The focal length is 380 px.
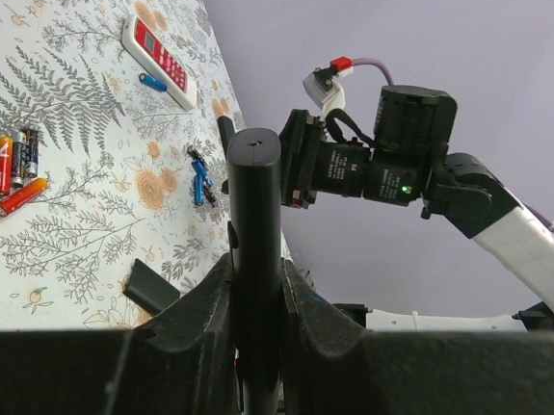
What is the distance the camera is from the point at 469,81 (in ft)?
2.22

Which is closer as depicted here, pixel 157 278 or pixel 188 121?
pixel 157 278

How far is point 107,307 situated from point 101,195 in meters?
0.10

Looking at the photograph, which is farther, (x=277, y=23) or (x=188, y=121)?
(x=277, y=23)

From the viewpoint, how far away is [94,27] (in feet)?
1.32

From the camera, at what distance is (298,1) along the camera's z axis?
0.74 metres

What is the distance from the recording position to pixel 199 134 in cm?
55.9

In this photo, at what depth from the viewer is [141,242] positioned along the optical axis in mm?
370

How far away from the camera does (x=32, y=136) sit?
0.28 meters

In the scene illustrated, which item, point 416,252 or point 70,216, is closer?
point 70,216

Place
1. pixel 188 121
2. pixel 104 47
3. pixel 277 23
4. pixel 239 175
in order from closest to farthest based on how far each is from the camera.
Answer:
1. pixel 239 175
2. pixel 104 47
3. pixel 188 121
4. pixel 277 23

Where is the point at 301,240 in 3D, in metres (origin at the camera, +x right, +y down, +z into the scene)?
(0.052, 0.071, 0.820)

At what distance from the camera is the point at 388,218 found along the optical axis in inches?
30.00

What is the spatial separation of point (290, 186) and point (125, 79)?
0.23 m

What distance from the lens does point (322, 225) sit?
31.52 inches

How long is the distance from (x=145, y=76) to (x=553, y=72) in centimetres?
64.4

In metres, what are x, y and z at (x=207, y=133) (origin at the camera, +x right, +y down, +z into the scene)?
(-0.108, -0.114, 0.585)

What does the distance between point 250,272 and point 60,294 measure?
0.774 ft

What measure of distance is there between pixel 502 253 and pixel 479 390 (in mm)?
429

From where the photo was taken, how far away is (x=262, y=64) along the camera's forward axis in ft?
2.54

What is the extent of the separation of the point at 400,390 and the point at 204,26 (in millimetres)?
775

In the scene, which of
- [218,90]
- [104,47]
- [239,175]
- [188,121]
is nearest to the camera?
[239,175]

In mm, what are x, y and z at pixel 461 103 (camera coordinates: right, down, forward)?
(329, -185, 686)
